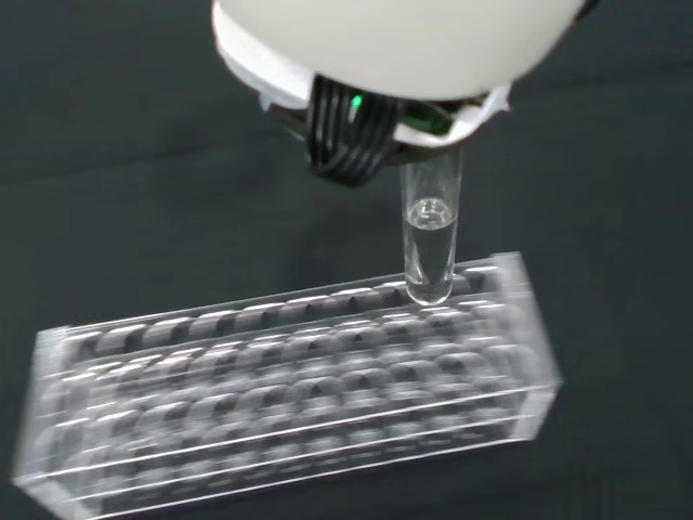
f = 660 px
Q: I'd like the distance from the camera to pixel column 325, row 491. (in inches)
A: approximately 14.6 inches
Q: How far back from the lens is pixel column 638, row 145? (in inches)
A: approximately 20.2 inches
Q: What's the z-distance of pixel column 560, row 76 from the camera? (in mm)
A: approximately 564 millimeters
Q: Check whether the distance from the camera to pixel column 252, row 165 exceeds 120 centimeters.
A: nope
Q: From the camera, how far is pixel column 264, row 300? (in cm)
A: approximately 44.3 centimeters
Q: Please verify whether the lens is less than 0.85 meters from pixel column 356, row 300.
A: yep
